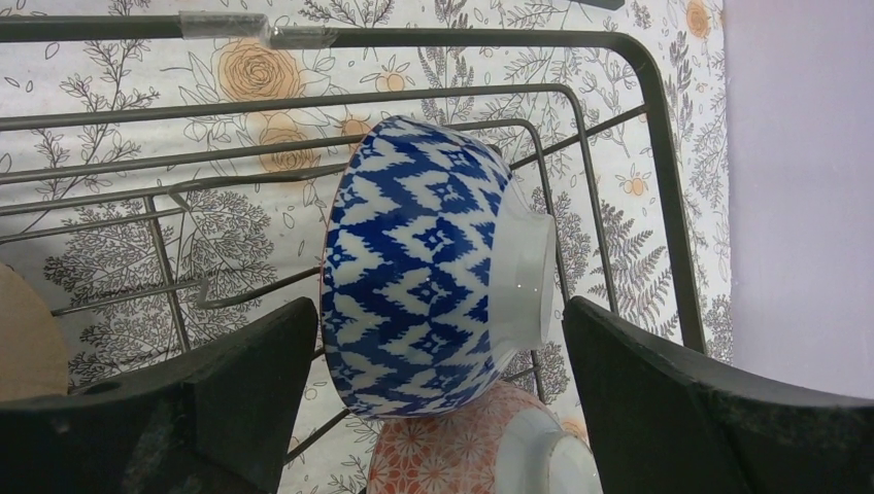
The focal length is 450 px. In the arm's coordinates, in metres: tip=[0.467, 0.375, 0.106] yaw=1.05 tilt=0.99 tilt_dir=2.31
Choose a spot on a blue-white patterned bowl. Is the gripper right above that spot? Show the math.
Blue-white patterned bowl: at (433, 268)
Going straight down, the gripper lands at: (438, 306)
Offset right in the image ≈ -0.014 m
Offset up in the image ≈ 0.013 m
Image right, in the arm's axes = (cos(yaw), sin(yaw)) = (cos(1.05), sin(1.05)) = (0.498, 0.867)
Image up, in the arm's axes = (-sin(yaw), cos(yaw)) = (-0.867, 0.498)
Move = offset right × image right + offset up × image up = -0.014 × (0.498, 0.867) + 0.013 × (-0.867, 0.498) = (-0.018, -0.006) m
New position = tip + move = (0.467, 0.375) + (-0.018, -0.006) = (0.449, 0.369) m
Length of the move = √((-0.018)² + (-0.006)²) = 0.019 m
Lined up (within 0.02 m)? 0.019 < 0.02, so yes
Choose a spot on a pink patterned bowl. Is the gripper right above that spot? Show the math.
Pink patterned bowl: at (484, 453)
Going straight down, the gripper lands at: (438, 306)
Offset right in the image ≈ 0.022 m
Offset up in the image ≈ -0.054 m
Image right, in the arm's axes = (cos(yaw), sin(yaw)) = (cos(1.05), sin(1.05)) = (0.498, 0.867)
Image up, in the arm's axes = (-sin(yaw), cos(yaw)) = (-0.867, 0.498)
Move = offset right × image right + offset up × image up = 0.022 × (0.498, 0.867) + (-0.054) × (-0.867, 0.498) = (0.058, -0.008) m
New position = tip + move = (0.467, 0.375) + (0.058, -0.008) = (0.525, 0.367) m
Length of the move = √(0.058² + (-0.008)²) = 0.059 m
Lined up (within 0.02 m)? 0.059 ≥ 0.02, so no
